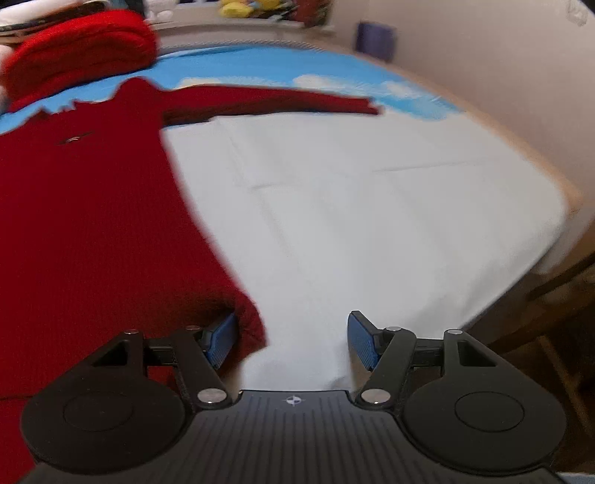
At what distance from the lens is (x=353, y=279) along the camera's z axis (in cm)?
19.5

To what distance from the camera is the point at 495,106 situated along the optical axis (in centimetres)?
80.5

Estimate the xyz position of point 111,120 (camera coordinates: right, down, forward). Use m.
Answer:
(-0.286, -0.204, 0.332)

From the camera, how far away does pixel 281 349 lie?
15.3 cm

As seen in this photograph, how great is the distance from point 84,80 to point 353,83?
868 millimetres

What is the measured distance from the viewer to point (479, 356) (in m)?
0.071

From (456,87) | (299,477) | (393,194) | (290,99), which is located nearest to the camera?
(299,477)

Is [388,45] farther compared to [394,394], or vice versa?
[388,45]

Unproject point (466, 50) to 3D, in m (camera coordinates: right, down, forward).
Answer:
(0.739, -0.865, 0.798)

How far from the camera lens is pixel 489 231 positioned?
0.265 m

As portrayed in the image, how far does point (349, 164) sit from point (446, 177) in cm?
14.6

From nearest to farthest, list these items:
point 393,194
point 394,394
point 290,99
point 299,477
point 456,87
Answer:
point 299,477
point 394,394
point 393,194
point 290,99
point 456,87

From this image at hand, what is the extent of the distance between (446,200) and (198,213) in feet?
0.884

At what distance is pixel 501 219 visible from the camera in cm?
29.1

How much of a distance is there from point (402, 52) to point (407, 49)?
0.123ft

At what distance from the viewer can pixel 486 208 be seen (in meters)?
0.301

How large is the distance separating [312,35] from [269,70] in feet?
3.153

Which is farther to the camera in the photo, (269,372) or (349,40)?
(349,40)

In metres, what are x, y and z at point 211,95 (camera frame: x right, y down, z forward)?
(-0.140, -0.260, 0.401)

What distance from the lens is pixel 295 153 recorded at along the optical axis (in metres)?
0.319

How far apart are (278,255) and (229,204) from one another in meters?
0.074

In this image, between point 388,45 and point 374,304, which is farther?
point 388,45

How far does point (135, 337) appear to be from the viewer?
8.2 centimetres
